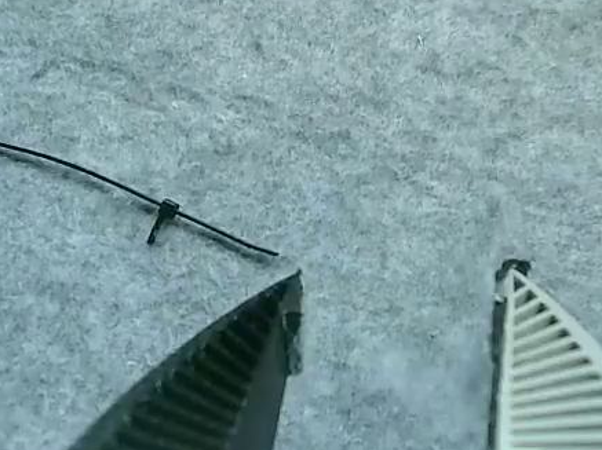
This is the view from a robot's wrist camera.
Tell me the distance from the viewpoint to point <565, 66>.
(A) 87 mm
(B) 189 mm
B
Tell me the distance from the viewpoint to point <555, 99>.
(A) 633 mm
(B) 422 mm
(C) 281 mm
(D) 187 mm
D
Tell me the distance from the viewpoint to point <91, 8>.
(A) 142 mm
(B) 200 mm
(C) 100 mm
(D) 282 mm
B
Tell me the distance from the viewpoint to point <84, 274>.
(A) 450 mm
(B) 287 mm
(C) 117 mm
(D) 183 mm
D
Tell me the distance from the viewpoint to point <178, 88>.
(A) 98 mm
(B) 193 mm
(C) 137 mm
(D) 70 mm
B
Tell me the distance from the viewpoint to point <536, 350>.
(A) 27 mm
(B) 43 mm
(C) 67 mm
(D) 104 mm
D
